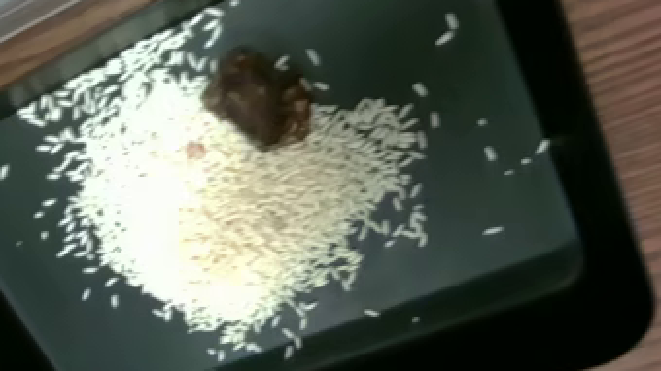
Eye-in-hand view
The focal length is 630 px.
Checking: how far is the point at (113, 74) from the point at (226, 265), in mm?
Around 95 millimeters.
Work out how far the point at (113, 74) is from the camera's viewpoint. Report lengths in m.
Around 0.248 meters.
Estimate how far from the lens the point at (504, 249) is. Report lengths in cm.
I'd estimate 27.5 centimeters.
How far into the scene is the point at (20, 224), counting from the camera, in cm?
Somewhere near 27.2 centimeters.
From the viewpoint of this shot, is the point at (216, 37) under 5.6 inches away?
no
